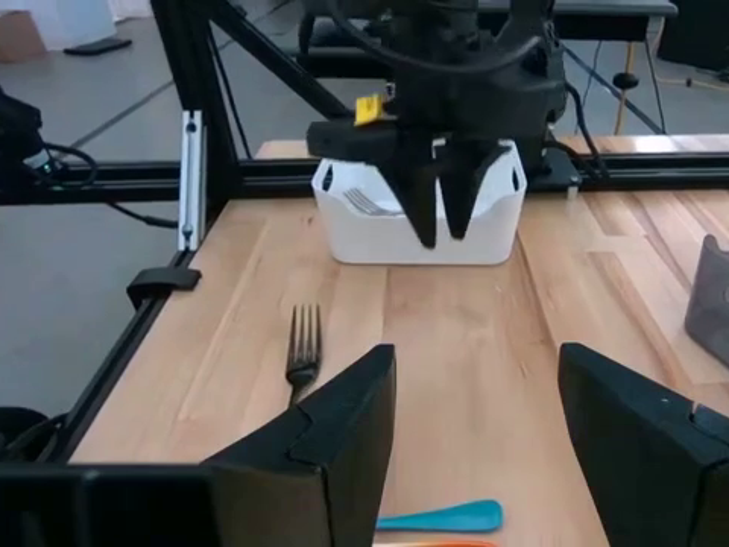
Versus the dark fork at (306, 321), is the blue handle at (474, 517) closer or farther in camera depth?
Closer
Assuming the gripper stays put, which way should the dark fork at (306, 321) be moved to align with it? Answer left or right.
Right
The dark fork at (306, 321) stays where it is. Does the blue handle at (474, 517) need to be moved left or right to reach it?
Left
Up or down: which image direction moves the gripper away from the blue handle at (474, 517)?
Up
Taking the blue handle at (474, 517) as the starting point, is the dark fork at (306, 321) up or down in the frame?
Up
